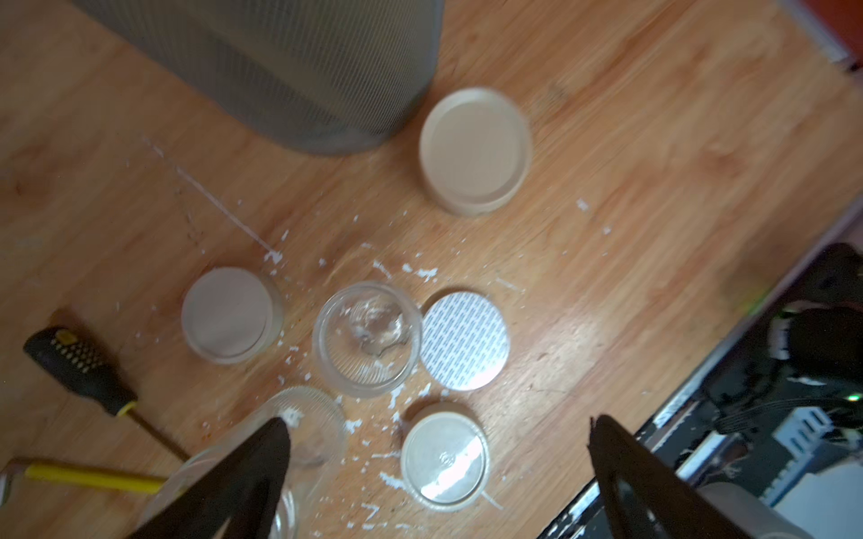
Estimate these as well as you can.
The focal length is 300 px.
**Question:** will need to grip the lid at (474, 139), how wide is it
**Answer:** 8.0 centimetres

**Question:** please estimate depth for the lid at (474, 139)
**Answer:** 21.5 centimetres

